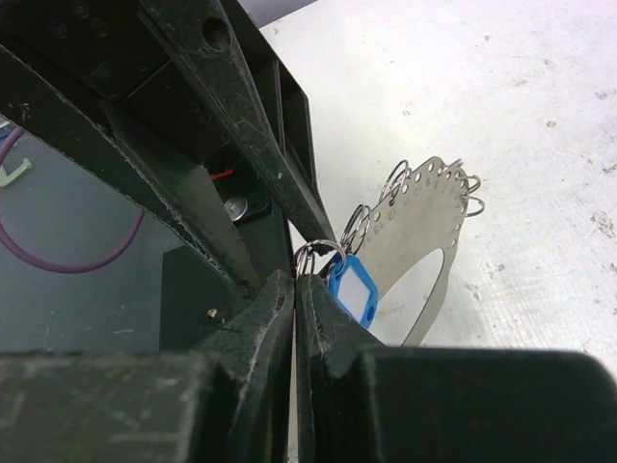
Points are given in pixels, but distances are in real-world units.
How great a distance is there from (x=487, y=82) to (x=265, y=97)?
312mm

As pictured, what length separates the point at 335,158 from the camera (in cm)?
41.7

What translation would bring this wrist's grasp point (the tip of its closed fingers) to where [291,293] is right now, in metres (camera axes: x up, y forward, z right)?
(-0.001, -0.024, 0.000)

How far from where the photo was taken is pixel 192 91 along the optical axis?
16.4 centimetres

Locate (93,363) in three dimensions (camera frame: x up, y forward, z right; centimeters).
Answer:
(-1.1, 3.3, -1.7)

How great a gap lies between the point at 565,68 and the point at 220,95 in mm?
366

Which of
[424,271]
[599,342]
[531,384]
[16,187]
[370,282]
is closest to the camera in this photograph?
[531,384]

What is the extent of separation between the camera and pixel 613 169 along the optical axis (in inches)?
12.12

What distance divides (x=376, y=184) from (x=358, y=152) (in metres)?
0.047

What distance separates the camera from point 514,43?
0.410 m

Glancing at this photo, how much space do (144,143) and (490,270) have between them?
0.250 meters

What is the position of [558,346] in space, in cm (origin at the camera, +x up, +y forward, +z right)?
(-7.2, 26.1, 15.6)

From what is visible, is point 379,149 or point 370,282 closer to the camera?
point 370,282

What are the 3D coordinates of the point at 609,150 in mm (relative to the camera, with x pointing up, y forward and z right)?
(61, 317, 228)

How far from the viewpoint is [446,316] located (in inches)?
11.64

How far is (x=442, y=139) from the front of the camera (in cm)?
38.0

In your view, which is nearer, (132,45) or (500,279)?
(132,45)

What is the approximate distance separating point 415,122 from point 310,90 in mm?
144

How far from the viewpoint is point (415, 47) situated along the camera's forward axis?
1.516 ft

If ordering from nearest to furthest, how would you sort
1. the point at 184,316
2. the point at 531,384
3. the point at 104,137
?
the point at 531,384, the point at 104,137, the point at 184,316

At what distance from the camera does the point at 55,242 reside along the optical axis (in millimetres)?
514

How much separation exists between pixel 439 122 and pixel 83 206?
44.0 cm

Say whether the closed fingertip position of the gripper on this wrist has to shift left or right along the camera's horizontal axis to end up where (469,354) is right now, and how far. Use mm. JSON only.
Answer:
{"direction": "right", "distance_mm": 18}

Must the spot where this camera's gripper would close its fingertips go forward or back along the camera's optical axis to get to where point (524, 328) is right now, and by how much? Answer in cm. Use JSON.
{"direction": "forward", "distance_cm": 12.4}

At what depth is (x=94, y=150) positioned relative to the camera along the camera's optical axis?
0.452 ft

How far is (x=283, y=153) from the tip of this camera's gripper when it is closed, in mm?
46

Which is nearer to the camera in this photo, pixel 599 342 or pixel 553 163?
pixel 599 342
